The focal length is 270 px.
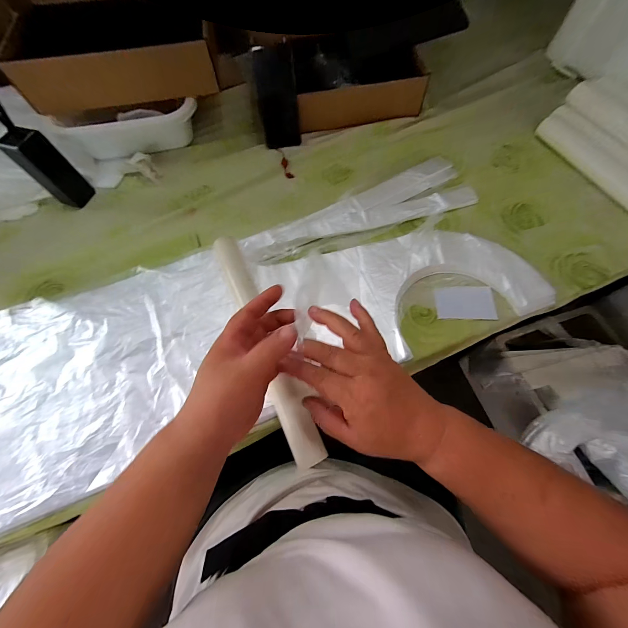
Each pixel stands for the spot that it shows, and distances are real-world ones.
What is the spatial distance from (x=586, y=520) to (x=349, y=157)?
619mm

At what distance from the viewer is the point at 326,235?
484 millimetres

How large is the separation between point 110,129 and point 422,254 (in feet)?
2.187

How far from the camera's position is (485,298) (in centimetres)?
42.8

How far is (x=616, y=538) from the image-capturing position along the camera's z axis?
205mm

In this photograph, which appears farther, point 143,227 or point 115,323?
point 143,227

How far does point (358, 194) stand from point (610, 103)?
48.2 cm

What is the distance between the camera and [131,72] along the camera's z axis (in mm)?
504

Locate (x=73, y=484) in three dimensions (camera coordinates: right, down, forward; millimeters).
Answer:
(-312, 220, 348)

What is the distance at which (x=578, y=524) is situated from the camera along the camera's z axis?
0.208m

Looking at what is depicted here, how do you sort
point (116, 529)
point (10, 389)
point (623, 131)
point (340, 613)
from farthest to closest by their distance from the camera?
point (623, 131) > point (10, 389) > point (116, 529) > point (340, 613)

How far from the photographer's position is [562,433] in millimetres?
672

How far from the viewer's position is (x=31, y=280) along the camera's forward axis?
1.643 feet

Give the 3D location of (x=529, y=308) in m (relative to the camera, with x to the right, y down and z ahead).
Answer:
(0.328, -0.008, 0.410)

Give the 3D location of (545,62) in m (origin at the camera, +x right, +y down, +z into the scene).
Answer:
(0.547, -0.593, 0.635)

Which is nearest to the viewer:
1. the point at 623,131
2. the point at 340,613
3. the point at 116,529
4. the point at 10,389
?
the point at 340,613

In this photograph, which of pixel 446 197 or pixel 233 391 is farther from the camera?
pixel 446 197

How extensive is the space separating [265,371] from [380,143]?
56.8cm

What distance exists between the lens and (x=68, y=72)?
501 mm

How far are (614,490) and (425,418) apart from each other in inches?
32.05

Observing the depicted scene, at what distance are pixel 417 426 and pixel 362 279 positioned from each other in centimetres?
26.1

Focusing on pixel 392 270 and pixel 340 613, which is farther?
pixel 392 270

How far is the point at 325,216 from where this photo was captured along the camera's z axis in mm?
498
